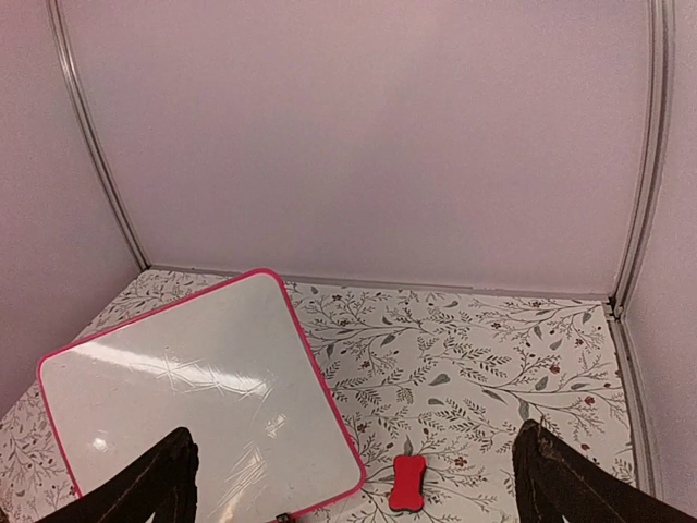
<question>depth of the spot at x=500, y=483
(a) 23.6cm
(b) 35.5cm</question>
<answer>(b)</answer>
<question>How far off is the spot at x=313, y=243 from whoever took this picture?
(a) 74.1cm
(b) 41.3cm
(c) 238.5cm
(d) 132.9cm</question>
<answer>(a)</answer>
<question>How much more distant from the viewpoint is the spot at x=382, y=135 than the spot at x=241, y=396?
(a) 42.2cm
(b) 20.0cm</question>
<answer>(b)</answer>
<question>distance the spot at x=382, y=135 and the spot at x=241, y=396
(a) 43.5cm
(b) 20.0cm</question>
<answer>(a)</answer>
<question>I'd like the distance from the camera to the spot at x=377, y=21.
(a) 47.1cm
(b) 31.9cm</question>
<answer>(a)</answer>
